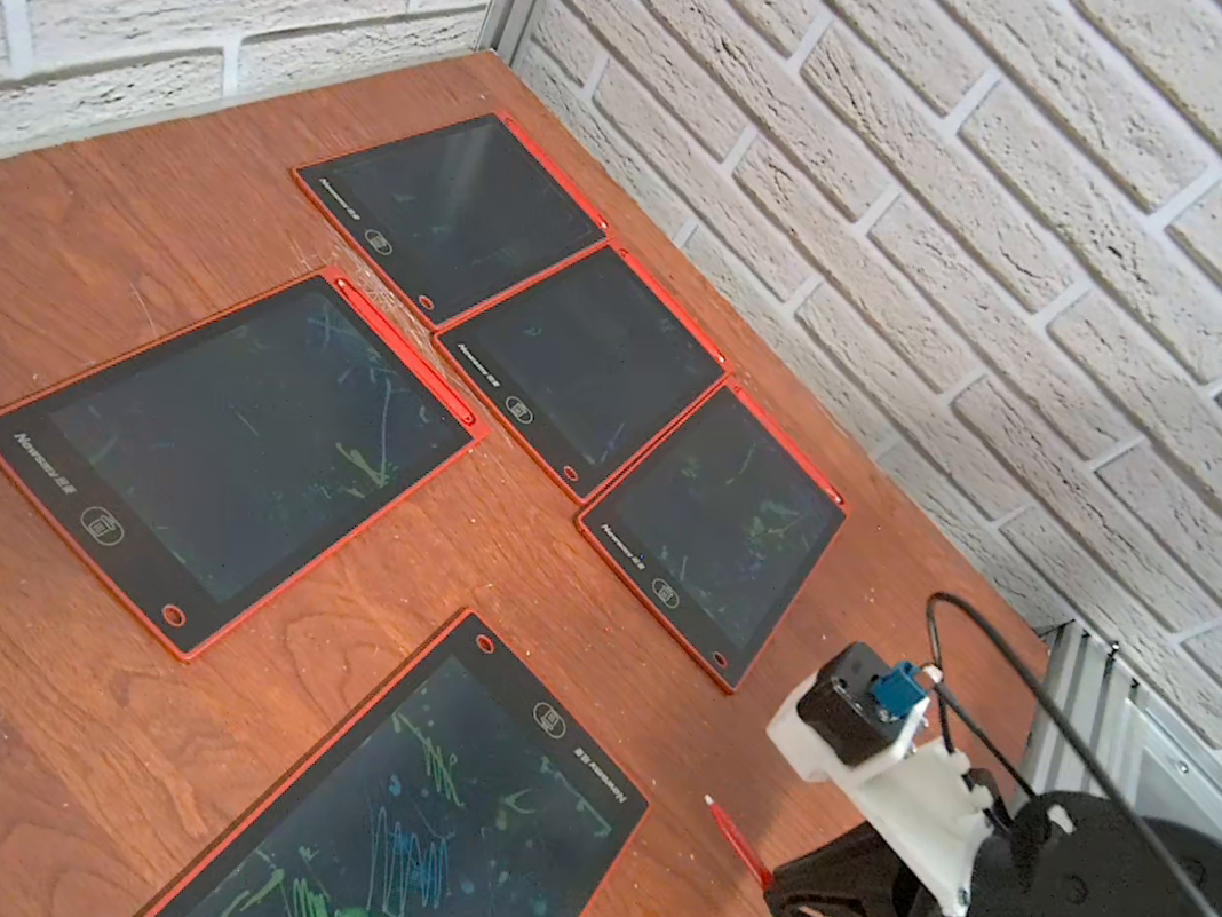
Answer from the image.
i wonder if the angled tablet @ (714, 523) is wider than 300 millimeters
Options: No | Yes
No
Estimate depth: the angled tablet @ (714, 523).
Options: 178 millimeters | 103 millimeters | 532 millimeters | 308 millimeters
532 millimeters
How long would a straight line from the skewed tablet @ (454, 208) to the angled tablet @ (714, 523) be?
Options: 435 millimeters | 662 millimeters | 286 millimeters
286 millimeters
